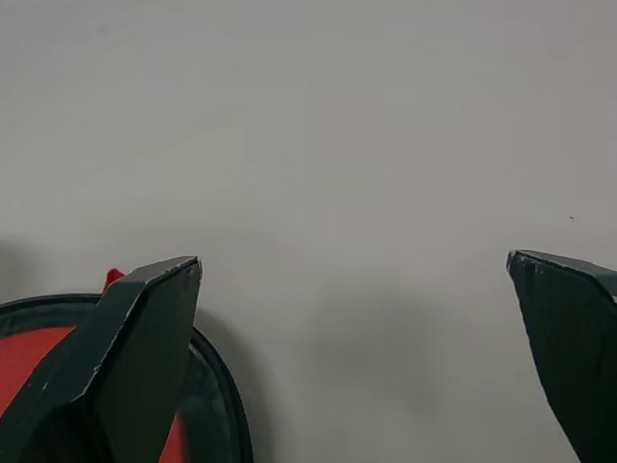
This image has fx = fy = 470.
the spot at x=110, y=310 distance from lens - 7 centimeters
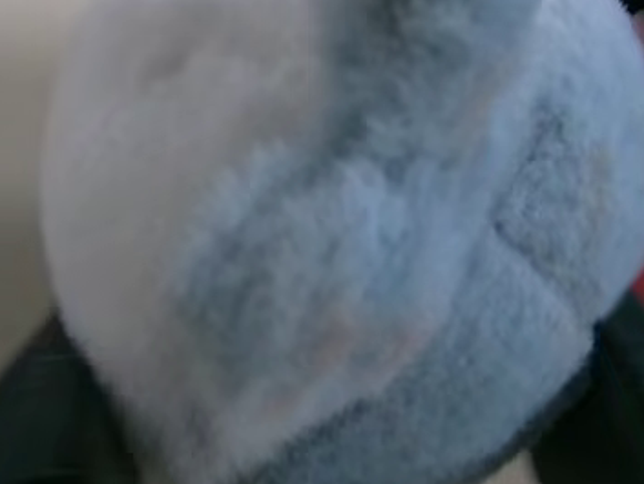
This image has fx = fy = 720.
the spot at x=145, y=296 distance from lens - 6 centimeters
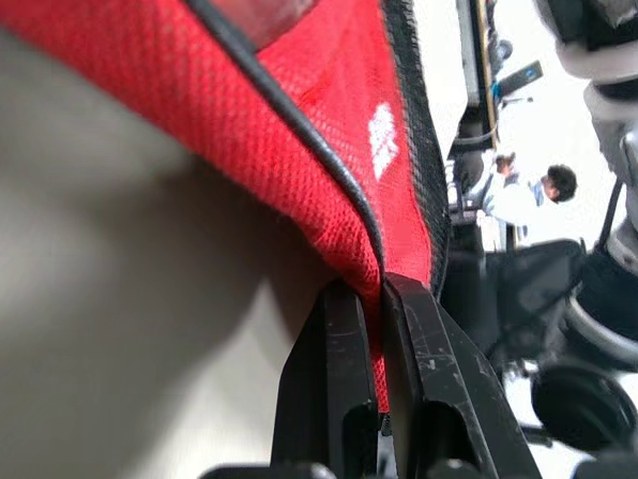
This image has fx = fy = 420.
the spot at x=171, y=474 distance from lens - 9 centimeters
